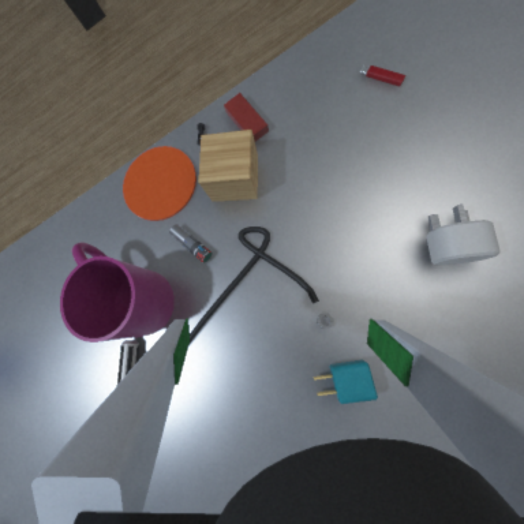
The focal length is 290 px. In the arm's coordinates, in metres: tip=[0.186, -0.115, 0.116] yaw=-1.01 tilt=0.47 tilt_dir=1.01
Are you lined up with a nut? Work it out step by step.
Nut: pixel (329, 317)
Going straight down, the gripper lands at: (285, 326)
Offset right in the picture ≈ 0.039 m
Offset up in the picture ≈ 0.008 m
Picture right, in the arm's axes = (cos(yaw), sin(yaw)) = (cos(-1.01), sin(-1.01)) = (0.532, -0.847)
Picture up, in the arm's axes = (-sin(yaw), cos(yaw)) = (0.847, 0.532)
Move = offset right × picture right + offset up × picture up = 0.039 × (0.532, -0.847) + 0.008 × (0.847, 0.532) = (0.028, -0.029) m
New position = tip + move = (0.186, -0.115) + (0.028, -0.029) = (0.214, -0.144) m
Distance to move = √(0.028² + (-0.029)²) = 0.040 m
Lined up (within 0.02 m)? 0.040 ≥ 0.02, so no
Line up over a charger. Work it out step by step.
Charger: pixel (351, 382)
Going straight down, the gripper lands at: (285, 326)
Offset right in the picture ≈ 0.051 m
Offset up in the picture ≈ -0.043 m
Picture right, in the arm's axes = (cos(yaw), sin(yaw)) = (cos(-1.01), sin(-1.01)) = (0.532, -0.847)
Picture up, in the arm's axes = (-sin(yaw), cos(yaw)) = (0.847, 0.532)
Move = offset right × picture right + offset up × picture up = 0.051 × (0.532, -0.847) + (-0.043) × (0.847, 0.532) = (-0.009, -0.066) m
New position = tip + move = (0.186, -0.115) + (-0.009, -0.066) = (0.177, -0.181) m
Distance to move = √((-0.009)² + (-0.066)²) = 0.067 m
Lined up to begin with (within 0.02 m)? 0.067 ≥ 0.02, so no
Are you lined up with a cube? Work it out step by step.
Cube: pixel (229, 165)
Going straight down, the gripper lands at: (285, 326)
Offset right in the picture ≈ -0.041 m
Offset up in the picture ≈ 0.143 m
Picture right, in the arm's axes = (cos(yaw), sin(yaw)) = (cos(-1.01), sin(-1.01)) = (0.532, -0.847)
Picture up, in the arm's axes = (-sin(yaw), cos(yaw)) = (0.847, 0.532)
Move = offset right × picture right + offset up × picture up = -0.041 × (0.532, -0.847) + 0.143 × (0.847, 0.532) = (0.099, 0.111) m
New position = tip + move = (0.186, -0.115) + (0.099, 0.111) = (0.285, -0.004) m
Distance to move = √(0.099² + 0.111²) = 0.149 m
Lined up (within 0.02 m)? 0.149 ≥ 0.02, so no
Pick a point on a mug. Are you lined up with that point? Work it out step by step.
Mug: pixel (108, 298)
Going straight down, the gripper lands at: (285, 326)
Offset right in the picture ≈ -0.179 m
Offset up in the picture ≈ 0.029 m
Picture right, in the arm's axes = (cos(yaw), sin(yaw)) = (cos(-1.01), sin(-1.01)) = (0.532, -0.847)
Picture up, in the arm's axes = (-sin(yaw), cos(yaw)) = (0.847, 0.532)
Move = offset right × picture right + offset up × picture up = -0.179 × (0.532, -0.847) + 0.029 × (0.847, 0.532) = (-0.071, 0.167) m
New position = tip + move = (0.186, -0.115) + (-0.071, 0.167) = (0.115, 0.052) m
Distance to move = √((-0.071)² + 0.167²) = 0.181 m
Lined up (within 0.02 m)? 0.181 ≥ 0.02, so no
